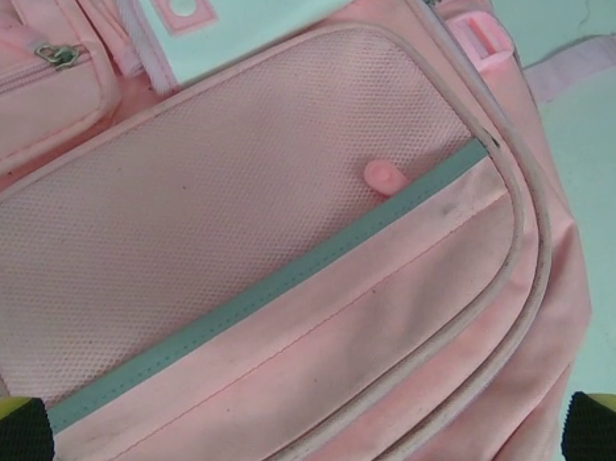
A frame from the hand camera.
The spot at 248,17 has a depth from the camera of 9.5 inches.
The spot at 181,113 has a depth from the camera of 8.8 inches.
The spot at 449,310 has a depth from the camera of 8.4 inches.
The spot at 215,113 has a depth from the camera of 8.9 inches.
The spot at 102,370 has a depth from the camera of 7.4 inches.
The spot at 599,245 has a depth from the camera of 12.1 inches.
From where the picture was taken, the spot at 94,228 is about 8.1 inches away.
